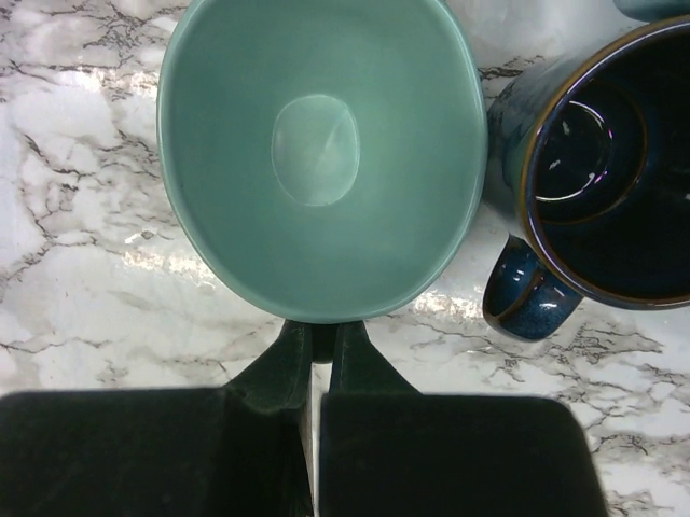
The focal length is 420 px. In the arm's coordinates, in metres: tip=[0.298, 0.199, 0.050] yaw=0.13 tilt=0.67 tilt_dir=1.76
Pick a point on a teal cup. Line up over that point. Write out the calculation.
Teal cup: pixel (321, 124)
Spot straight below the gripper: (337, 288)
Error right in the picture ≈ -0.004 m
Error up in the picture ≈ 0.067 m
Picture right, in the arm's axes = (cos(yaw), sin(yaw)) = (cos(0.13), sin(0.13)) = (0.992, 0.130)
Picture up, in the arm's axes = (-sin(yaw), cos(yaw)) = (-0.130, 0.992)
Move = error right × picture right + error up × picture up = -0.004 × (0.992, 0.130) + 0.067 × (-0.130, 0.992) = (-0.013, 0.066) m
Target = tip + move = (0.298, 0.199) + (-0.013, 0.066) = (0.285, 0.265) m
Distance to move = √((-0.013)² + 0.066²) = 0.067 m
Lined up before moving (within 0.02 m)? 0.067 ≥ 0.02, so no
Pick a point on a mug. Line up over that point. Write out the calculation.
Mug: pixel (588, 185)
Spot straight below the gripper: (337, 288)
Error right in the picture ≈ 0.096 m
Error up in the picture ≈ 0.044 m
Picture right, in the arm's axes = (cos(yaw), sin(yaw)) = (cos(0.13), sin(0.13)) = (0.992, 0.130)
Picture up, in the arm's axes = (-sin(yaw), cos(yaw)) = (-0.130, 0.992)
Move = error right × picture right + error up × picture up = 0.096 × (0.992, 0.130) + 0.044 × (-0.130, 0.992) = (0.090, 0.056) m
Target = tip + move = (0.298, 0.199) + (0.090, 0.056) = (0.388, 0.255) m
Distance to move = √(0.090² + 0.056²) = 0.106 m
Lined up before moving (within 0.02 m)? 0.106 ≥ 0.02, so no
